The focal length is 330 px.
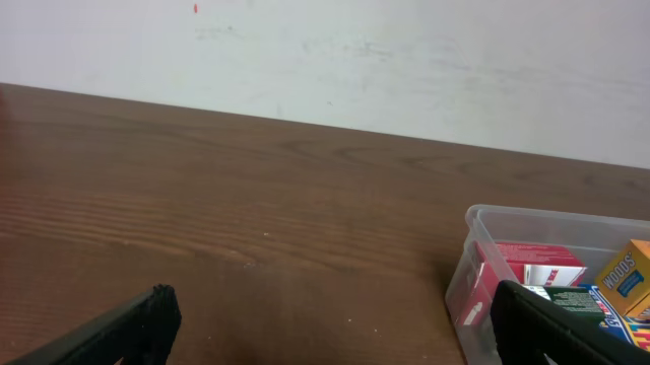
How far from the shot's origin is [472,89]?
0.576 meters

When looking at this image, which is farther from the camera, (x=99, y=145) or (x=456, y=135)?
(x=456, y=135)

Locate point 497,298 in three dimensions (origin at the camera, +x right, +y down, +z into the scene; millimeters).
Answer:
(48, 33, 93)

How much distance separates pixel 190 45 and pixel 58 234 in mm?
357

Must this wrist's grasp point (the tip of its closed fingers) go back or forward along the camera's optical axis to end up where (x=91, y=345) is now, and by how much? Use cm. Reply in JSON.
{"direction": "back", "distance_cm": 3.3}

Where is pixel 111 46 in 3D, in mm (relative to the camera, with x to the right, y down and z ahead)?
(-354, -225, 533)

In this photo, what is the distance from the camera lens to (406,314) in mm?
291

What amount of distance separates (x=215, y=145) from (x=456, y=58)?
41.5cm

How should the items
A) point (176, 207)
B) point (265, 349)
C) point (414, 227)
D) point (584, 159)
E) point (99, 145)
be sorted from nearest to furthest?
point (265, 349), point (176, 207), point (414, 227), point (99, 145), point (584, 159)

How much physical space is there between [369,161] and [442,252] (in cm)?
20.0

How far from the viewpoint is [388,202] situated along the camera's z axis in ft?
1.427

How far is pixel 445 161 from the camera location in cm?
55.8

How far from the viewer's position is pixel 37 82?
565 millimetres

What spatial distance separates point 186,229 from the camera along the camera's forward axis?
0.338 metres

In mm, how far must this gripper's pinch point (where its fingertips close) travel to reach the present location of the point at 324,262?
238

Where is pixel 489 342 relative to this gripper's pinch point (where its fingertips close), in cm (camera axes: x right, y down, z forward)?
(11.6, 8.0, 13.9)

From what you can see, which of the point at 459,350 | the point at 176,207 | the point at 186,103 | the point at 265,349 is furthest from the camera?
the point at 186,103

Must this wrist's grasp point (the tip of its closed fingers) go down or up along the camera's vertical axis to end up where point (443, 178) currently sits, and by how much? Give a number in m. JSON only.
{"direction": "up", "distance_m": 0.041}

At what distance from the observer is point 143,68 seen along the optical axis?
0.553 meters

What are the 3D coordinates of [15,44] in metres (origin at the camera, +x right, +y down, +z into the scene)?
(-0.507, -0.227, 0.532)

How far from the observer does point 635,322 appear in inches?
11.01

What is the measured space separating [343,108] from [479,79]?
240 millimetres

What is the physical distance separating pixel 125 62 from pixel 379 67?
426 mm

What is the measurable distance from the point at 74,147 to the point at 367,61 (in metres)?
0.447

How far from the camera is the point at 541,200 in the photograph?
0.497 metres

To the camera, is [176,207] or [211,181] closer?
[176,207]

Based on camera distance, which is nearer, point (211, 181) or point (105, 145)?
point (211, 181)
